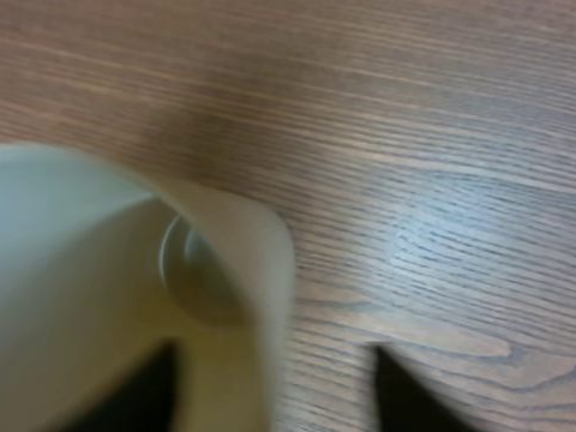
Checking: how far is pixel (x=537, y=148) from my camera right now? 0.220 meters
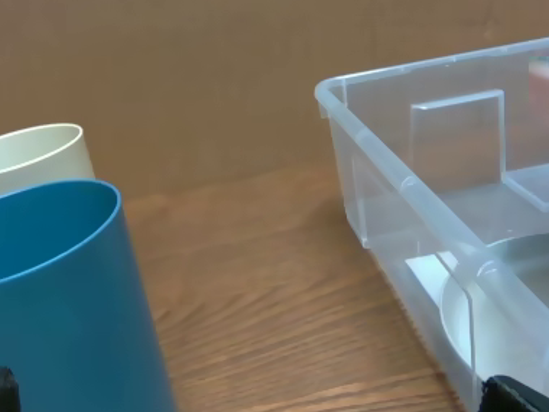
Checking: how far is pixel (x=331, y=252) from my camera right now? 0.437 meters
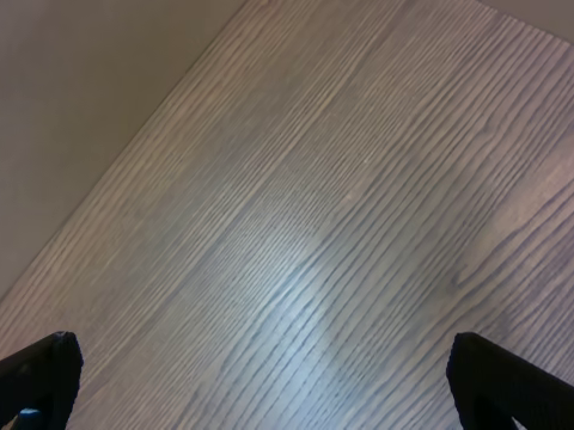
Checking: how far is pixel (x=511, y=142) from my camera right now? 0.386 meters
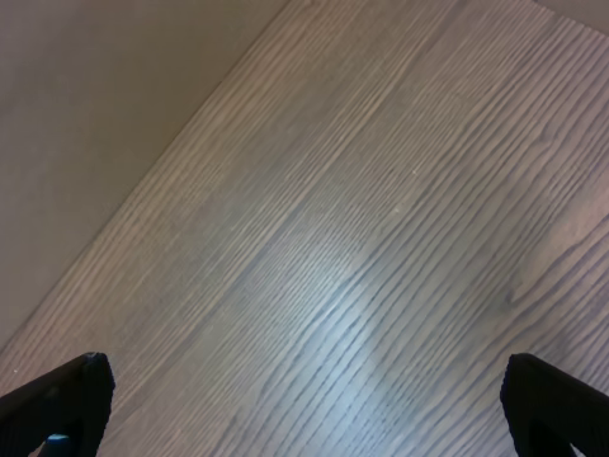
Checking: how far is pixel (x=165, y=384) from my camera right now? 0.414 meters
